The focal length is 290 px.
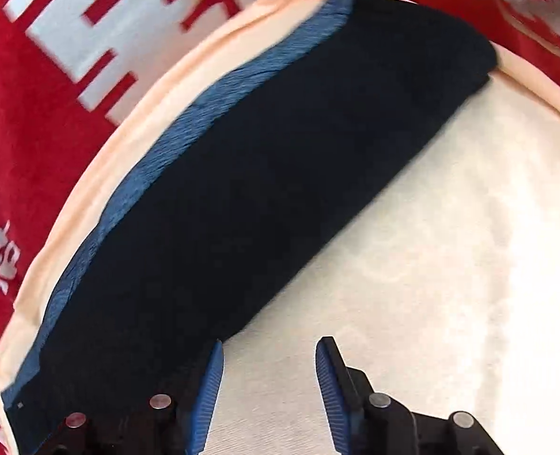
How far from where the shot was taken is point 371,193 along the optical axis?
0.145m

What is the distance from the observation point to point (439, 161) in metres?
0.134

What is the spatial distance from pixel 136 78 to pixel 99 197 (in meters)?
0.124

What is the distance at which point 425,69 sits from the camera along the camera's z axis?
0.151 metres

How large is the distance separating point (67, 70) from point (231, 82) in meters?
0.156

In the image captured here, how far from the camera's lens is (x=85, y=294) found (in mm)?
211

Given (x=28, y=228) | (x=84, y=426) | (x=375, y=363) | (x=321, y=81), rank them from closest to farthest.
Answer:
1. (x=84, y=426)
2. (x=375, y=363)
3. (x=321, y=81)
4. (x=28, y=228)

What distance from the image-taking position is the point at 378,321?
126 millimetres

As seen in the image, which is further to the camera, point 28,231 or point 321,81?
point 28,231

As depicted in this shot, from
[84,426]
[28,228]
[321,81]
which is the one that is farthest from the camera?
[28,228]

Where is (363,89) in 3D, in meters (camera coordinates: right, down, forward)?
(0.051, -0.086, 0.160)

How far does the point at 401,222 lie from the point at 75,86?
0.921 ft

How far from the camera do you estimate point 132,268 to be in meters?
0.190

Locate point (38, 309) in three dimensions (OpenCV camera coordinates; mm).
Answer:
(-344, 102, 297)

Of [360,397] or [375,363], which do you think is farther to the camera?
[375,363]

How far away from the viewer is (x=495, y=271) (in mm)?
113

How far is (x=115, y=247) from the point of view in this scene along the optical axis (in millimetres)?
203

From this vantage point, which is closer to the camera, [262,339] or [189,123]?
[262,339]

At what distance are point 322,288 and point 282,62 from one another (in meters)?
0.156

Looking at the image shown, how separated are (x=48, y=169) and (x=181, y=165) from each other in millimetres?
175

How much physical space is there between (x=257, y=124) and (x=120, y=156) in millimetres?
159

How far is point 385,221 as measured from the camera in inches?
5.35

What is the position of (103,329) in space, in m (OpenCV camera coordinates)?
(-0.142, 0.077, 0.193)
